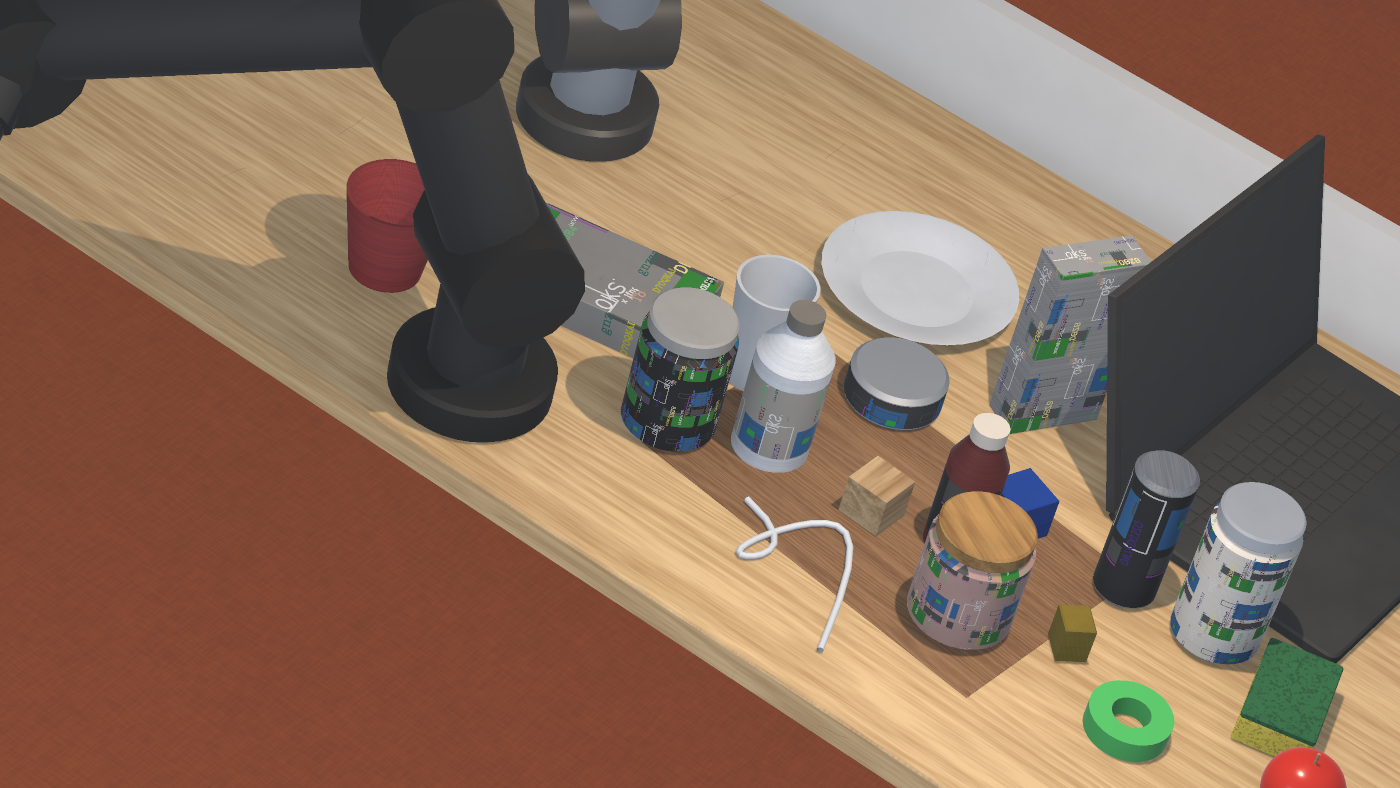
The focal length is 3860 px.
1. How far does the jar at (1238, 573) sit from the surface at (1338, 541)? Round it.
0.2 metres.
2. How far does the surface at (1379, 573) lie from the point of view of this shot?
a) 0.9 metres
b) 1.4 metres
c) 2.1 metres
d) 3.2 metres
d
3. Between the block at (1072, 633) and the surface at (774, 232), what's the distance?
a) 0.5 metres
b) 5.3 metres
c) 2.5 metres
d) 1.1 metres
a
